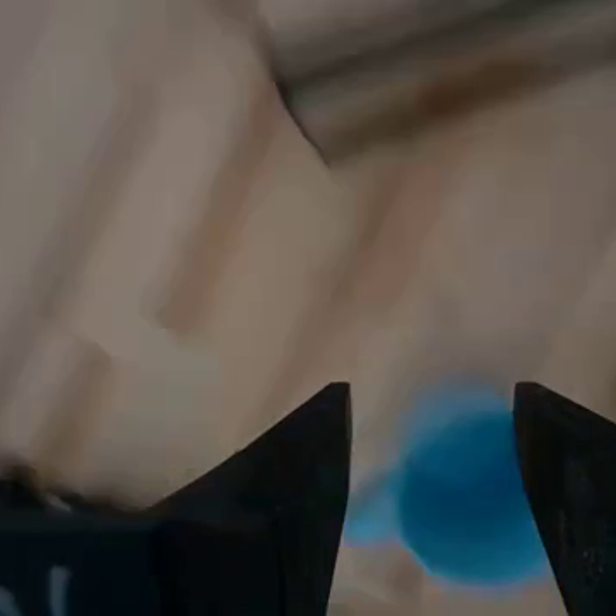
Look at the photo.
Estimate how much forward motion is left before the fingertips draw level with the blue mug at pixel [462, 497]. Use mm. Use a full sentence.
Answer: Along the gripper's pointing direction, the blue mug at pixel [462, 497] lies ahead of the fingertips by 137 mm.
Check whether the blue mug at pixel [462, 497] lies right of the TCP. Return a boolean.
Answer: True
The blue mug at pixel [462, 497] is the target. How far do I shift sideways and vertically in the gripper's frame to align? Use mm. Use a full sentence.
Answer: In gripper coordinates, pointing the fingers straight at the blue mug at pixel [462, 497] calls for a shift of 27 mm right and 129 mm down.
